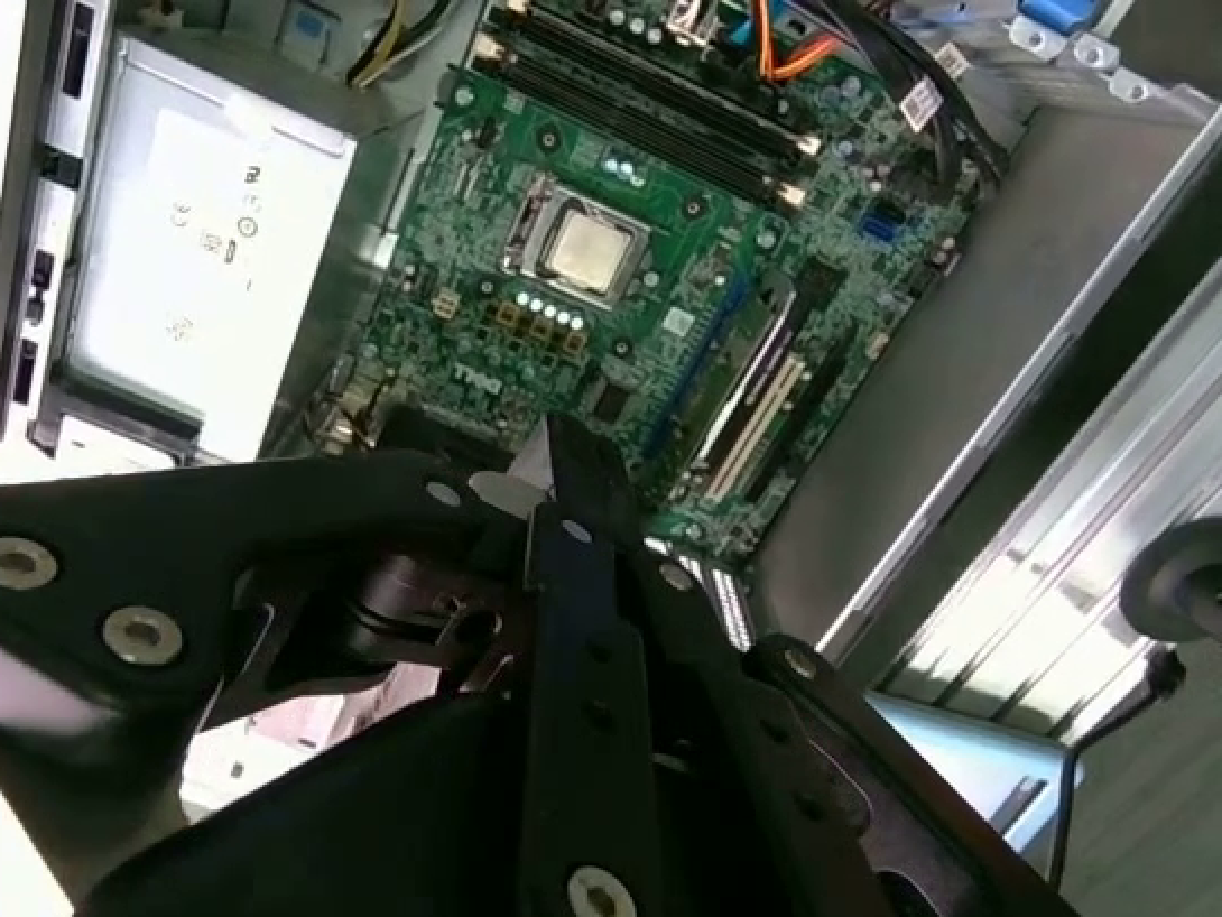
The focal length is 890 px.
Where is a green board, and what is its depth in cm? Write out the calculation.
Position in the image: (471, 341)
Edge pixels: (417, 180), (885, 350)
Apparent size = √((885 - 417)² + (350 - 180)²) = 498 px
Real size ≈ 24.6 cm
Distance = focal length × real size / apparent size = 890 × 24.6 / 498 = 44.0 cm
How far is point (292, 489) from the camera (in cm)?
10.1
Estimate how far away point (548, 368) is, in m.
0.465
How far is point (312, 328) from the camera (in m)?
0.350
